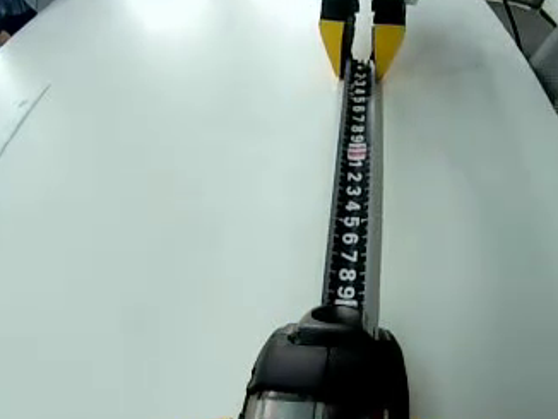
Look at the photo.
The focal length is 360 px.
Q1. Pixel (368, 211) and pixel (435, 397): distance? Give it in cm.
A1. 10.6

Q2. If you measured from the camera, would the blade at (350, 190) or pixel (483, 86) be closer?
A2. blade at (350, 190)

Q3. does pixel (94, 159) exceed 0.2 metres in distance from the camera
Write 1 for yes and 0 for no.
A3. 1

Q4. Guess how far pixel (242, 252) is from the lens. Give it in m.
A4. 0.207

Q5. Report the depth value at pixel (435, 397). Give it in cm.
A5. 14.2

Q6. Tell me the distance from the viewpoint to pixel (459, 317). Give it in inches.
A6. 6.3

